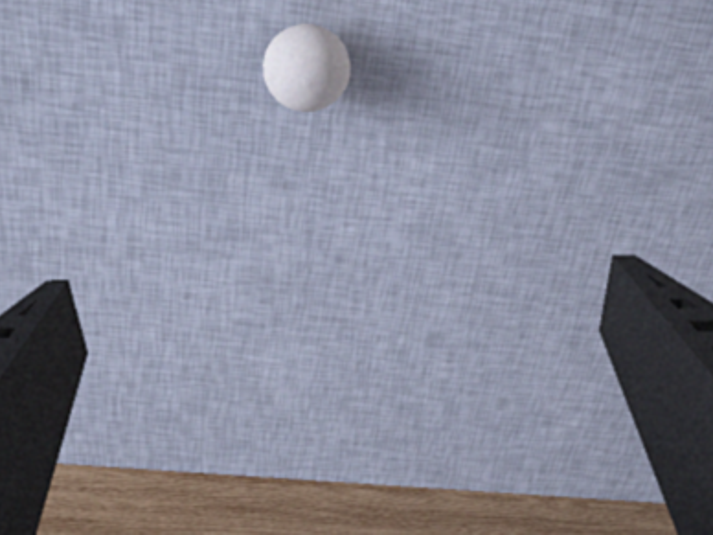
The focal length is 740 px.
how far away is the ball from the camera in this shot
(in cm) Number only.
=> 34.3
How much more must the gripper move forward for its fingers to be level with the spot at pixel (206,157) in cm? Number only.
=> 25.7
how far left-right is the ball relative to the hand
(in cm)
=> left: 1.0
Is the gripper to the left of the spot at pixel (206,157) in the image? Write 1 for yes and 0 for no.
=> 0
